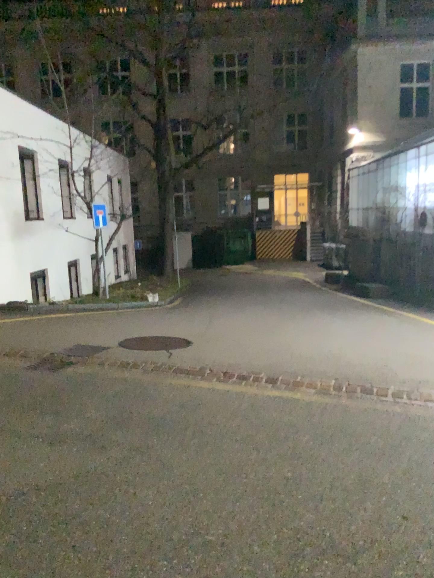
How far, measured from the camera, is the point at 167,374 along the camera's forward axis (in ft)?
16.3

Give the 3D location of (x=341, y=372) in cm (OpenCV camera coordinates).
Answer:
(128, 92, 488)

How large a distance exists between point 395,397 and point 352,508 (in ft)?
5.96

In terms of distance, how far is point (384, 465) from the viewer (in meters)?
3.17

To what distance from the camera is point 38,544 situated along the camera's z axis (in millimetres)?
2391

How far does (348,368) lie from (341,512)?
246 cm

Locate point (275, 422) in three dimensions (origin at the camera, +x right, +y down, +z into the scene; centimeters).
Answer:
(48, 113, 385)

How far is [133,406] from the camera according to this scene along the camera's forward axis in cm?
416

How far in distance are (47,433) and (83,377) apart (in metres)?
1.26

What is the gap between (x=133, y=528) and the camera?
2520 mm

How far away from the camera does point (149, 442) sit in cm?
348

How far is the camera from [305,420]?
3.89 m

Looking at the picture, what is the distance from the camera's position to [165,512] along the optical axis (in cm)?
265

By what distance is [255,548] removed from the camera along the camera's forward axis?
7.85 ft

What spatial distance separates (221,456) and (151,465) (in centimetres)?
48

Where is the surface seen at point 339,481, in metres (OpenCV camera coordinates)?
(0.77, 1.24, 2.98)
